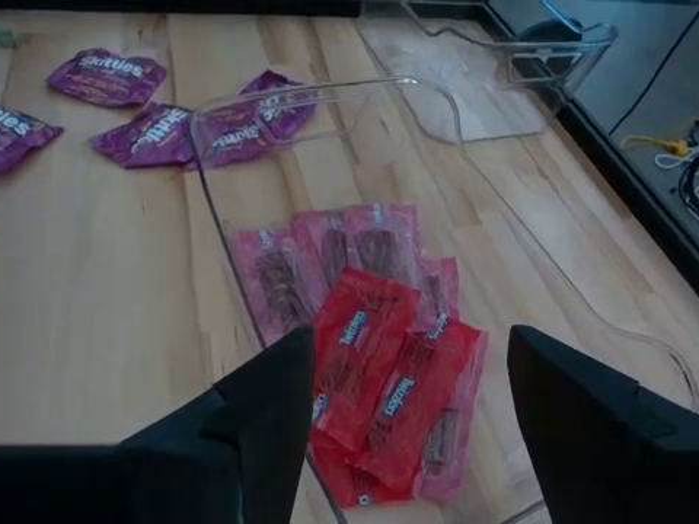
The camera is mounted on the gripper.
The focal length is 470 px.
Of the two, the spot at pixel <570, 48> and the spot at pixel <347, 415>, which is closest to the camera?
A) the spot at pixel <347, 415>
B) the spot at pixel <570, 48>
A

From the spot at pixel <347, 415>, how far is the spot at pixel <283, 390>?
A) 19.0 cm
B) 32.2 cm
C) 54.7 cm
A

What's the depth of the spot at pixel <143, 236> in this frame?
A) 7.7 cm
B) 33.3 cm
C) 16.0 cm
B

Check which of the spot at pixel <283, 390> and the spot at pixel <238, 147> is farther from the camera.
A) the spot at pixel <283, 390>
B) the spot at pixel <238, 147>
B

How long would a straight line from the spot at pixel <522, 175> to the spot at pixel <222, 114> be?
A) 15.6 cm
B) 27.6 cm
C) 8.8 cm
B

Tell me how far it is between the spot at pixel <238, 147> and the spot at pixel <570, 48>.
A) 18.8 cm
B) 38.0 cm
B

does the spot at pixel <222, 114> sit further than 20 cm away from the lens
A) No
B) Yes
B

